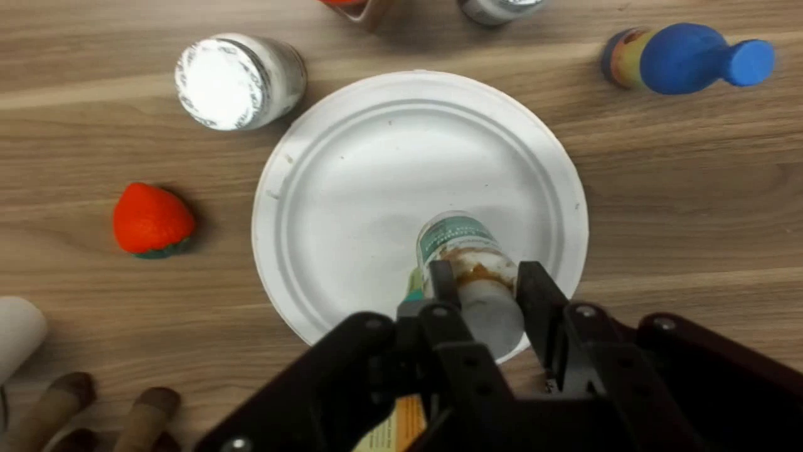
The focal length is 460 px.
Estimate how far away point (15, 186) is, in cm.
31.3
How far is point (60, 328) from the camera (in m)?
0.353
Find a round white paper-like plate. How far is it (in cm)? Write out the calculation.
Location: (388, 160)
Opposite edges: (250, 227), (574, 167)
Size in pixels = sqrt((574 - 250)**2 + (227 - 167)**2) = 330 px
Real size ~ 20.8 cm
Distance from the camera = focal length * real size / size in pixels = 460 * 20.8 / 330 = 29.0 cm
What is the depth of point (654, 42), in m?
0.222
